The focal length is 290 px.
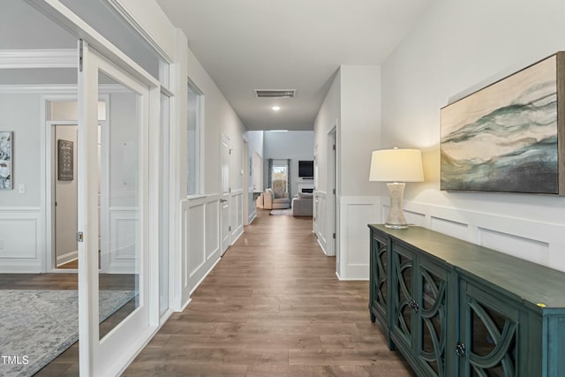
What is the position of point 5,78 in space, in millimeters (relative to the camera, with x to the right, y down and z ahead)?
(-3242, -1293, 3412)

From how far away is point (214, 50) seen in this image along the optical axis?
10.3 feet

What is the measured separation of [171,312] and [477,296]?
238 cm

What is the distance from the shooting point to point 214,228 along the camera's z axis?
4.23 m

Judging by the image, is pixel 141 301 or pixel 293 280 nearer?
pixel 141 301

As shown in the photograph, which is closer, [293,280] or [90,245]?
[90,245]

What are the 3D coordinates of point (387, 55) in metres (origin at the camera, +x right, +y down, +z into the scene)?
(1.15, -1.47, 3.21)

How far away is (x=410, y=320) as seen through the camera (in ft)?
5.62

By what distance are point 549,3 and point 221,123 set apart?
13.3 ft

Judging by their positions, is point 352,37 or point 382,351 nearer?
point 382,351

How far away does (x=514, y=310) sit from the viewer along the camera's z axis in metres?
0.91

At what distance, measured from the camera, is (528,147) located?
1.32 meters

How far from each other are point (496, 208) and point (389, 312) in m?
0.95

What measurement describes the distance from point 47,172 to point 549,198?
4734mm

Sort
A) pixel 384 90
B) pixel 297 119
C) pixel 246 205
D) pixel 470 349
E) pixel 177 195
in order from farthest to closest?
1. pixel 246 205
2. pixel 297 119
3. pixel 384 90
4. pixel 177 195
5. pixel 470 349

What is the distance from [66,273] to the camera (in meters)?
3.64

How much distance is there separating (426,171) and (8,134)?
15.6ft

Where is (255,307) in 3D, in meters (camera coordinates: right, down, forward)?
(-0.25, 1.11, 2.72)

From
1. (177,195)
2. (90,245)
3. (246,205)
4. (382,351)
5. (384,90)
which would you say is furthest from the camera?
(246,205)

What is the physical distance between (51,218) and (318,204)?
4308 mm

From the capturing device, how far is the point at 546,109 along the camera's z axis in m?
1.22

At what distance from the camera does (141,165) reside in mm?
2186

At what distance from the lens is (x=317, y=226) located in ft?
19.9
